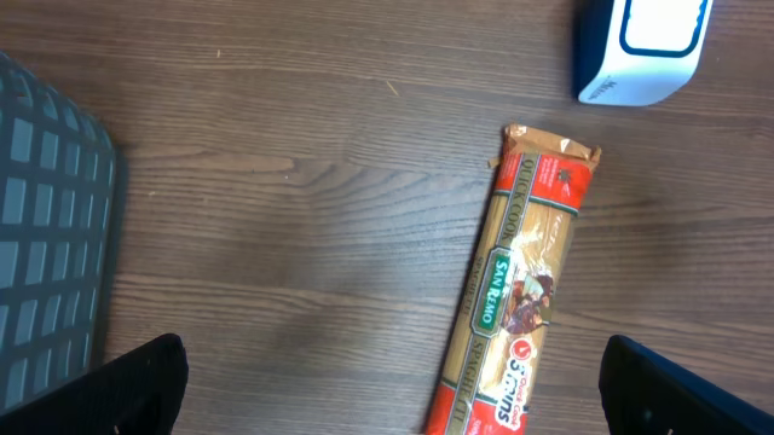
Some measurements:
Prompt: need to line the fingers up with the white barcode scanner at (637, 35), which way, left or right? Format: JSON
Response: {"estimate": "right"}

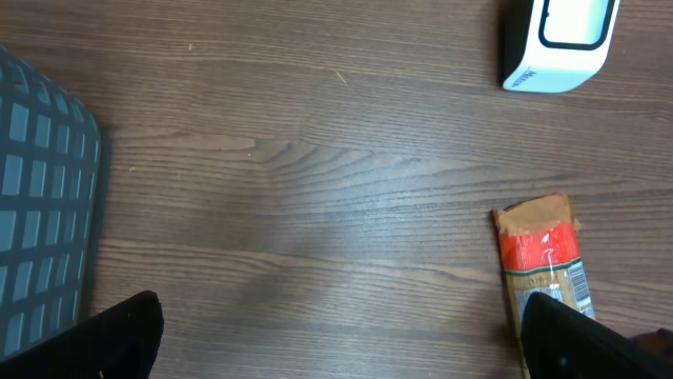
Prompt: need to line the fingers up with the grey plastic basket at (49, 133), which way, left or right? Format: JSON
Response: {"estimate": "left"}

